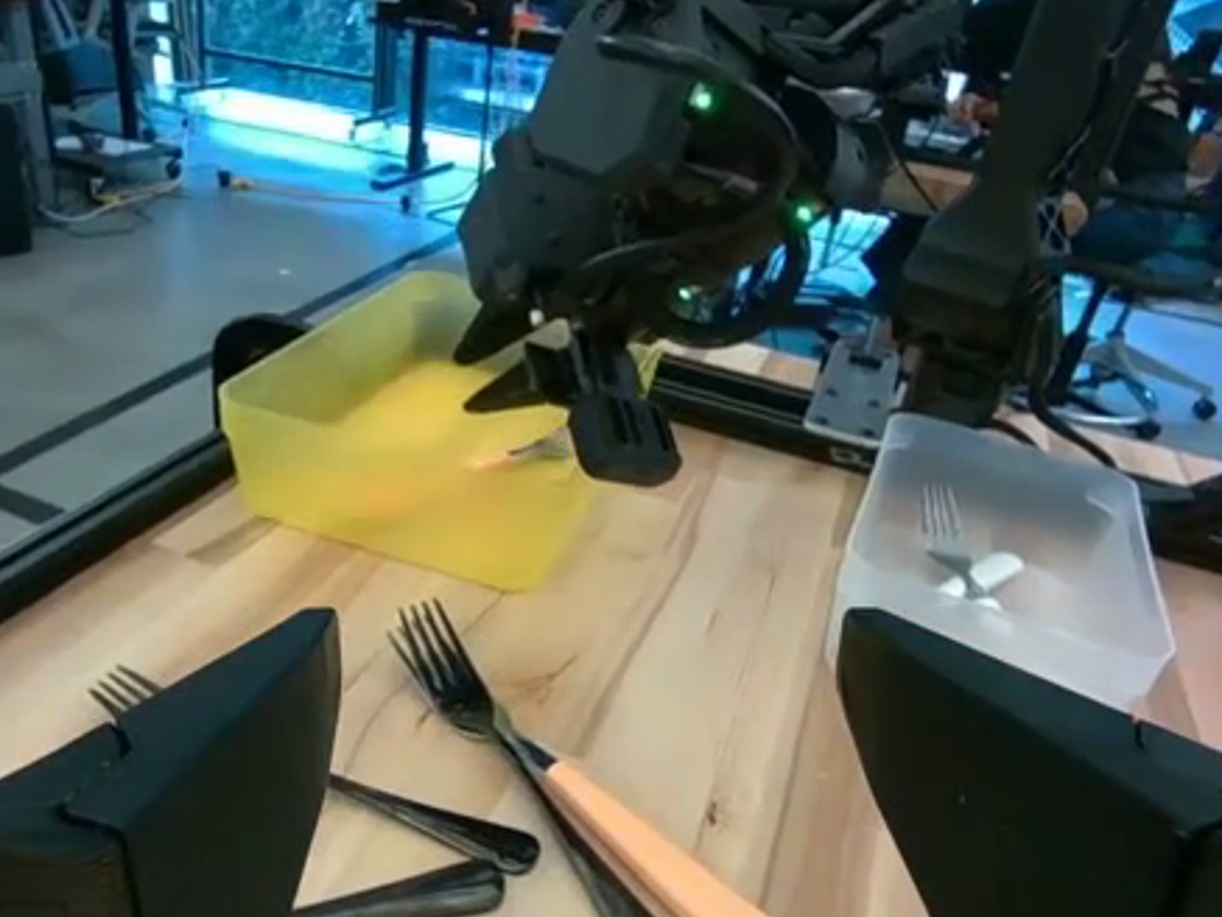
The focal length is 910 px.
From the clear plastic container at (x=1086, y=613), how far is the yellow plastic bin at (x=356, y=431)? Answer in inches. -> 16.0
